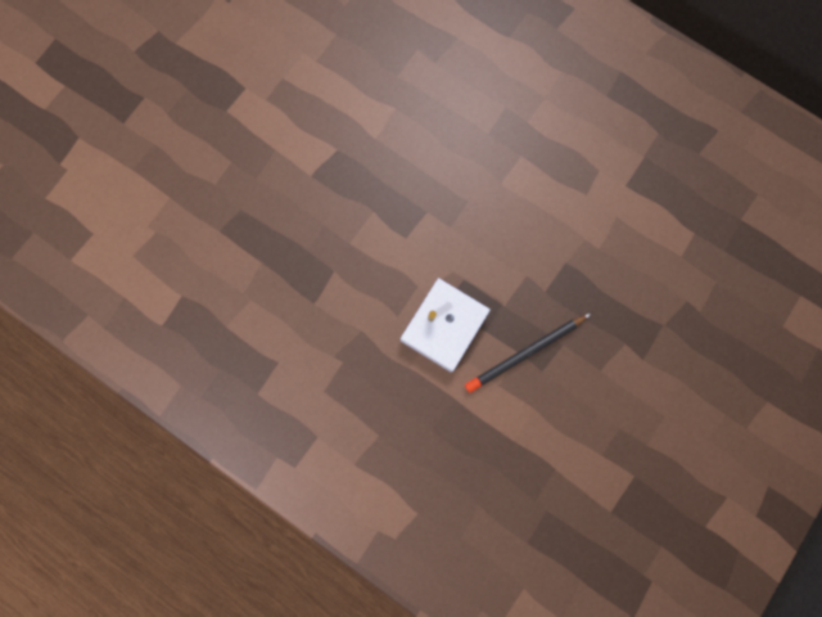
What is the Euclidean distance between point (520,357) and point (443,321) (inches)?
2.9 inches
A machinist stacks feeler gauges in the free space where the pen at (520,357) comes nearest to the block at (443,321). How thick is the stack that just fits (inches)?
0.6 inches
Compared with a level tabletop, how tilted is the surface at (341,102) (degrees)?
0°
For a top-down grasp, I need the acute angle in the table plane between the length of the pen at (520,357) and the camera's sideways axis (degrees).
31°
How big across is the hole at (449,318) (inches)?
0.3 inches
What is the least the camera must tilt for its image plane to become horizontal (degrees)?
9°
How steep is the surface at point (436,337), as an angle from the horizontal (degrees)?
0°
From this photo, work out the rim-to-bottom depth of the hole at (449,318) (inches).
0.3 inches
